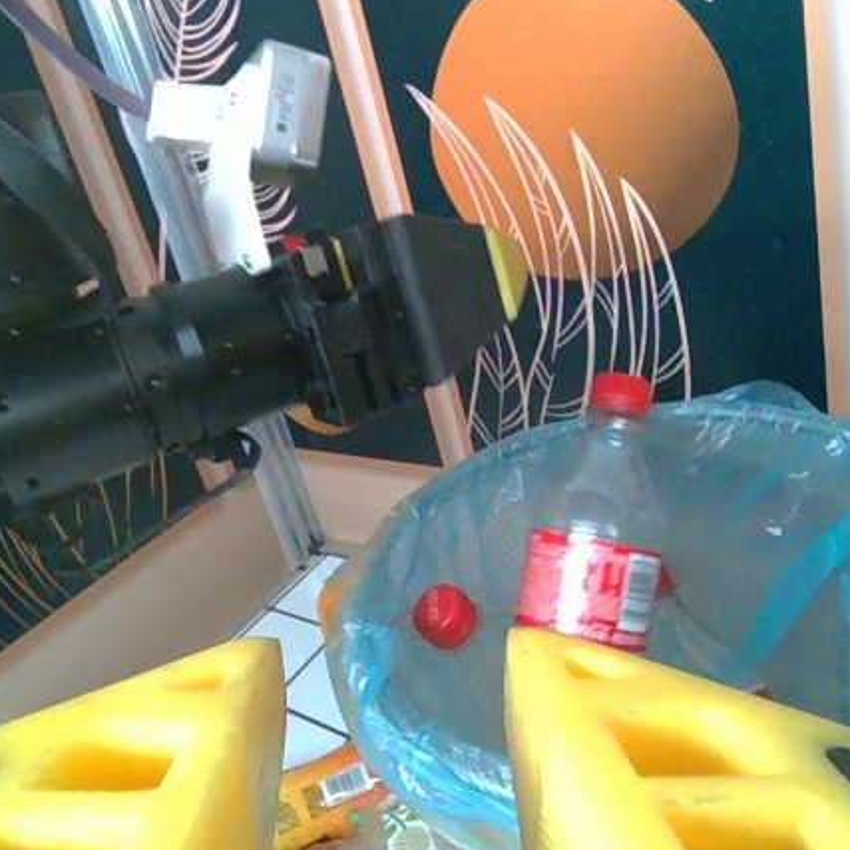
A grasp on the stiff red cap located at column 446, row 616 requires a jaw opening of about 3.1 centimeters.
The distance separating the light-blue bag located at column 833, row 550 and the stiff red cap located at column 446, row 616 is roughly 18.1 centimeters.
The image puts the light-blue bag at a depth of 35.8 centimeters.
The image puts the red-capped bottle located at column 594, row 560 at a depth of 35.4 centimeters.
